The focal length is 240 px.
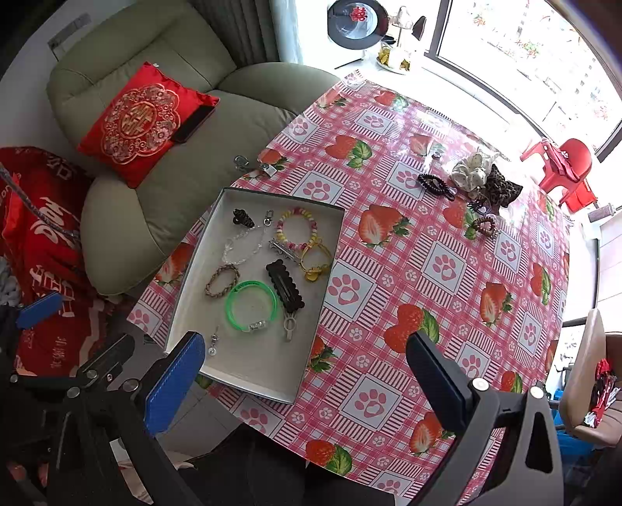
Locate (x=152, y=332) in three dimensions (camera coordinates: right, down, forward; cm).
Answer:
(-26.1, 11.5, 34.0)

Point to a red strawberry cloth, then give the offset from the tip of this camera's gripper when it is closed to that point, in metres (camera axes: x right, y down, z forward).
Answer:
(427, 272), offset (0.198, -0.025, 0.223)

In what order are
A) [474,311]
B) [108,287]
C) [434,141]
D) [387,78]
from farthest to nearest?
[387,78], [108,287], [434,141], [474,311]

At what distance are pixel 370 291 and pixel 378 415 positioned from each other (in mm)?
193

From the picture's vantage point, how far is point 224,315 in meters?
0.346

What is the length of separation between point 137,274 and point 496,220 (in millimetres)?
861

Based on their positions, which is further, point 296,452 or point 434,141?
point 434,141

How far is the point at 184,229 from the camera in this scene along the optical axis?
54.7 cm

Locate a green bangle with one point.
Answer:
[252, 307]

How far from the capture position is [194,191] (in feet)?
1.792

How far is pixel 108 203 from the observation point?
53.8 centimetres

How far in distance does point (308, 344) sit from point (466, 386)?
0.278 m

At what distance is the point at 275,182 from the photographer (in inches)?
16.60

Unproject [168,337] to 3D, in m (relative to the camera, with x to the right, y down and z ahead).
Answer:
(-0.207, 0.110, 0.310)

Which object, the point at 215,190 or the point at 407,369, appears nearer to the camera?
the point at 407,369

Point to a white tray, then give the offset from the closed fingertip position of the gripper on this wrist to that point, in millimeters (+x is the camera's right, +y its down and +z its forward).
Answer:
(194, 268), offset (-178, -32, 226)

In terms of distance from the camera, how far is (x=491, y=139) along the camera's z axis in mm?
1163

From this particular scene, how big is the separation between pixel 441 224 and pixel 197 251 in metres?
0.419

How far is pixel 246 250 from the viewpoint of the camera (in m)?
0.374

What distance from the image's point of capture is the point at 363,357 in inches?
12.64
